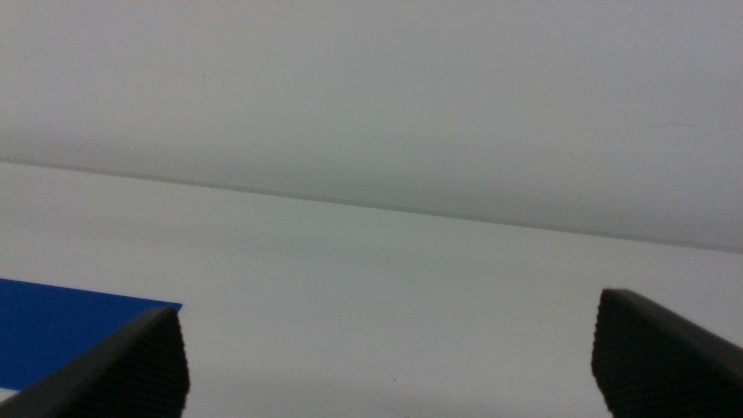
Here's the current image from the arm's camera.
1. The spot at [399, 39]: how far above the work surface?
roughly 18.3 cm
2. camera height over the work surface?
roughly 27.8 cm
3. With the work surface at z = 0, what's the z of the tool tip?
roughly 19.6 cm
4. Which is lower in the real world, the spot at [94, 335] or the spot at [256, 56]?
the spot at [94, 335]
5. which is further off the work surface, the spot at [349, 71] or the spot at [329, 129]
the spot at [349, 71]
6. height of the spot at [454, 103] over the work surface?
roughly 12.0 cm
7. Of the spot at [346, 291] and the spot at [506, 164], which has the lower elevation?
the spot at [346, 291]
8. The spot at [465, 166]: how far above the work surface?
roughly 4.3 cm
